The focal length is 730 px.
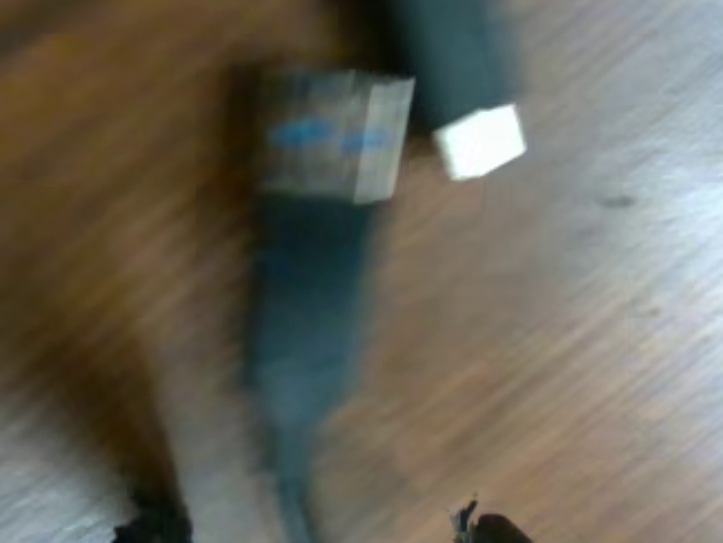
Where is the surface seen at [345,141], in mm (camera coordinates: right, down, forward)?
(-2, -15, 83)

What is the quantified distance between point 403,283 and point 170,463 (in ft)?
0.125

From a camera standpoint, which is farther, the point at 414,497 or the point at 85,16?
the point at 414,497

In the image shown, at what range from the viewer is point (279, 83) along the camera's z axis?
0.079 meters

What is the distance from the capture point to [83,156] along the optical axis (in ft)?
0.249

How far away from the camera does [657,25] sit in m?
0.088

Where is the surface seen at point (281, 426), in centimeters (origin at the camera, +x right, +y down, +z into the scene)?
(-1.1, 2.0, 9.4)

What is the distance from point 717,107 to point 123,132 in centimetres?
7.4

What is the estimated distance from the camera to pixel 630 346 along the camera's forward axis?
10.5cm

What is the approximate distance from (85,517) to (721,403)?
96mm

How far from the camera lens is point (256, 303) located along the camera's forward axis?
87mm

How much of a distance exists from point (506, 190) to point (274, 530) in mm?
56

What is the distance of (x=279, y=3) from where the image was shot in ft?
0.249

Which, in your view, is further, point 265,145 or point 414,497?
point 414,497

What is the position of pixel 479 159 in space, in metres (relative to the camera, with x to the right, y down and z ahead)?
(0.014, -0.013, 0.085)

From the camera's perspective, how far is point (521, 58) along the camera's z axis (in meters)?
0.085

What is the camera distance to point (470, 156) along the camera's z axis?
0.085 metres

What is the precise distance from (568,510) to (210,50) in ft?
0.283

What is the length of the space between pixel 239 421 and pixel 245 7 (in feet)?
0.164

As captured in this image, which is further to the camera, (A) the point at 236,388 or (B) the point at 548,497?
(B) the point at 548,497

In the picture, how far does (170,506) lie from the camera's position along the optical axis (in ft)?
0.309
